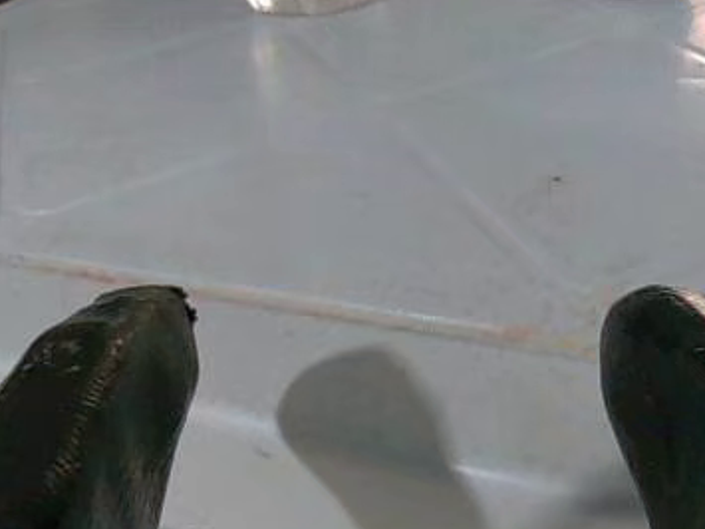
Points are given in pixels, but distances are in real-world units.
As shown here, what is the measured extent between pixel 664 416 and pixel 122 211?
15.2 cm

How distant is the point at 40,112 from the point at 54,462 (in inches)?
9.03

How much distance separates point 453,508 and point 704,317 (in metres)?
0.06

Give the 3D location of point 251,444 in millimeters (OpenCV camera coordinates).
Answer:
(-17, 30, 136)

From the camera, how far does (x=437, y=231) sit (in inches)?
7.16

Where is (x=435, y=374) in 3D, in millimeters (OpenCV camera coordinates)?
(15, 20, 142)

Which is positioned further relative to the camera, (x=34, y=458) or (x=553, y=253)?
(x=553, y=253)

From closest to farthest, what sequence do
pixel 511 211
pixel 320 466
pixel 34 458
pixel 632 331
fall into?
pixel 34 458 < pixel 632 331 < pixel 320 466 < pixel 511 211

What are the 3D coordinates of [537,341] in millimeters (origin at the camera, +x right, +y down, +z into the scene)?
(34, 14, 147)

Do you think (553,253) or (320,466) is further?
(553,253)

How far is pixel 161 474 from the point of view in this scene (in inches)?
3.78

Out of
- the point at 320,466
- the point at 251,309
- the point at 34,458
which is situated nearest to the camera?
the point at 34,458

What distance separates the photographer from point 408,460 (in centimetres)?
12.6

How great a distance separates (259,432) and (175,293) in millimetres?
35

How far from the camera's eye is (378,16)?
1.070ft

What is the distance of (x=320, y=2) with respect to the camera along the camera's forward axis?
1.083 ft

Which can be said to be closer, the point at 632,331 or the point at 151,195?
the point at 632,331

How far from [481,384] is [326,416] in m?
0.03

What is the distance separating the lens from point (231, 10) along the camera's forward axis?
1.162ft

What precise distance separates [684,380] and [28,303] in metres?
0.14

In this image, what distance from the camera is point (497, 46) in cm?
28.3

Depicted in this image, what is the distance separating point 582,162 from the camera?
0.20m

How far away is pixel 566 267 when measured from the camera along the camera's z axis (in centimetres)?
16.6
